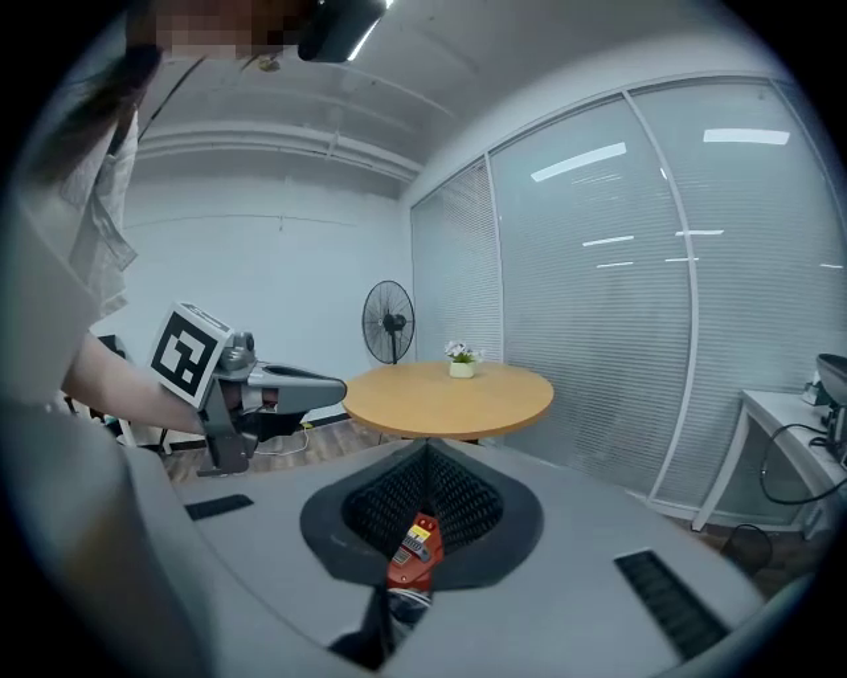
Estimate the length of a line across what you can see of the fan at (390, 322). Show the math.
Physical size ≈ 51.3 cm
Edge pixels: (361, 322), (414, 322)
Size in the image = 414 - 361 = 53 px
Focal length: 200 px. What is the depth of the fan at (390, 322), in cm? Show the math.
Distance = focal length * physical size / size in the image = 200 * 51.3 / 53 = 193.6 cm
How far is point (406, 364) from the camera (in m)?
1.355
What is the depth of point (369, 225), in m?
2.008
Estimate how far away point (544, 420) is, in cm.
112.7
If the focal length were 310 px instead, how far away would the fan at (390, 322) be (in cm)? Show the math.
Distance = focal length * physical size / size in the image = 310 * 51.3 / 53 = 300.1 cm
